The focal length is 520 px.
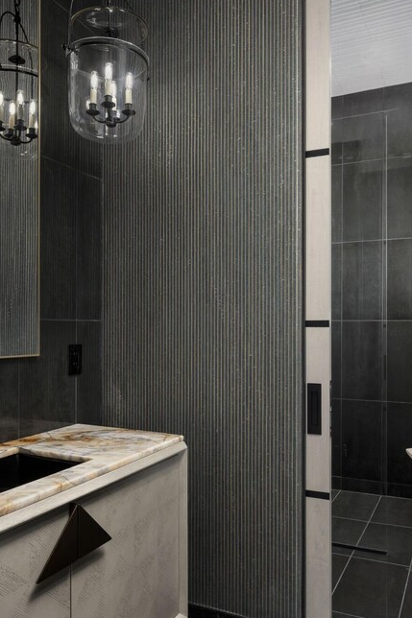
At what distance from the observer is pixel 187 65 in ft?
7.07

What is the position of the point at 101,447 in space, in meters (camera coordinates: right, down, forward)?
(-0.35, 0.46, 1.72)

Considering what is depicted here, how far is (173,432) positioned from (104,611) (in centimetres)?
78

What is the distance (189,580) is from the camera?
206 cm

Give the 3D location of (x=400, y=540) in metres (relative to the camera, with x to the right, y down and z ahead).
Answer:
(0.93, 1.10, 2.44)

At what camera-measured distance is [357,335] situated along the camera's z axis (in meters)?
2.39

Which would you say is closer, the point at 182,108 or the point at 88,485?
the point at 88,485

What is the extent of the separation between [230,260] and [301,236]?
288mm

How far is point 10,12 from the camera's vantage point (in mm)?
1866

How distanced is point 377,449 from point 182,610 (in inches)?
43.3

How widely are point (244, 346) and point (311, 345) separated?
252mm

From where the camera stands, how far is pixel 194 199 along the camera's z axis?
6.90ft

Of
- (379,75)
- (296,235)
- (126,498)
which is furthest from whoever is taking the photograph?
(379,75)

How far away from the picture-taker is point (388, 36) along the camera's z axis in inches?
88.3

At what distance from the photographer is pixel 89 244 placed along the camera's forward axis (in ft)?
7.35

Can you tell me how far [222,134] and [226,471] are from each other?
131 centimetres

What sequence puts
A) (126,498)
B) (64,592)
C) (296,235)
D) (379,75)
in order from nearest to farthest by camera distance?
(64,592) → (126,498) → (296,235) → (379,75)

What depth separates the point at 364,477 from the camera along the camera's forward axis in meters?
2.34

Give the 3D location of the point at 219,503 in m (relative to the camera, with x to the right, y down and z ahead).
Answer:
(0.05, 0.76, 2.02)

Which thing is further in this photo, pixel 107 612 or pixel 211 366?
pixel 211 366

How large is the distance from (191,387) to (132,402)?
307 mm

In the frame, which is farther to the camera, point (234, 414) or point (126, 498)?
point (234, 414)

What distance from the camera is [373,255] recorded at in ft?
7.83
